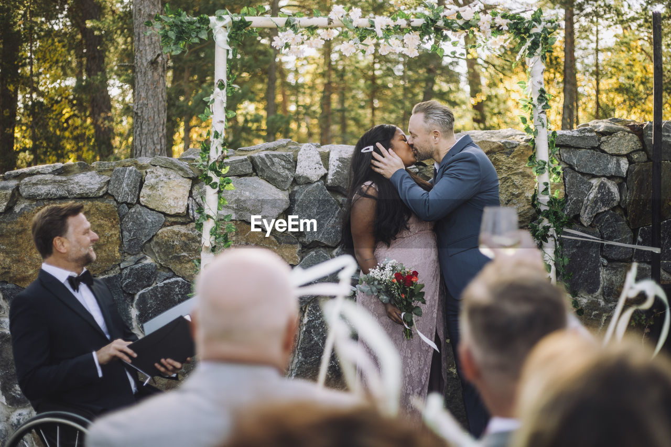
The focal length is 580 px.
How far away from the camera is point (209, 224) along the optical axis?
324cm

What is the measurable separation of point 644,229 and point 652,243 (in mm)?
316

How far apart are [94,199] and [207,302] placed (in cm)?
287

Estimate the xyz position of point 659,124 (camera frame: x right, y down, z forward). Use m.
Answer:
(2.05, -0.63, 3.70)

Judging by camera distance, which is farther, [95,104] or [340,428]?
[95,104]

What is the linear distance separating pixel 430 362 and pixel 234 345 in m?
2.21

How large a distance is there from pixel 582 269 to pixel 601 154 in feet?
2.63

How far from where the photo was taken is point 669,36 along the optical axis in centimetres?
1012

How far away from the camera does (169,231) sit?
12.1 feet

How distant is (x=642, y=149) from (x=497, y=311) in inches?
141

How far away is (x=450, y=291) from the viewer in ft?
9.79

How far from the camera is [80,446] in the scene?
2258mm

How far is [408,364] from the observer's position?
3111 mm

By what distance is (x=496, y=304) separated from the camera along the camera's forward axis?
1058mm

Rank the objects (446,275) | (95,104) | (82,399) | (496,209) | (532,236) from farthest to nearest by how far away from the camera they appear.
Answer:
(95,104), (532,236), (446,275), (82,399), (496,209)

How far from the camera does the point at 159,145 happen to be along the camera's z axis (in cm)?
563

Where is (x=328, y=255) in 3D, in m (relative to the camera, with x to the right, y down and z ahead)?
(-0.04, 0.21, 3.87)

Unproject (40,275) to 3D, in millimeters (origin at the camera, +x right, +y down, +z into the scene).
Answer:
(-1223, 215, 2426)

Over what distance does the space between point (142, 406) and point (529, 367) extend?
69 centimetres

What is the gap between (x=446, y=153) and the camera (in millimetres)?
3037

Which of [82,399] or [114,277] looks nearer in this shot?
[82,399]

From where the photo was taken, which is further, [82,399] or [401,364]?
[401,364]

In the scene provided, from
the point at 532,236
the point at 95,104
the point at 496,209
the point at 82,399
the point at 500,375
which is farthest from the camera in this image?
the point at 95,104
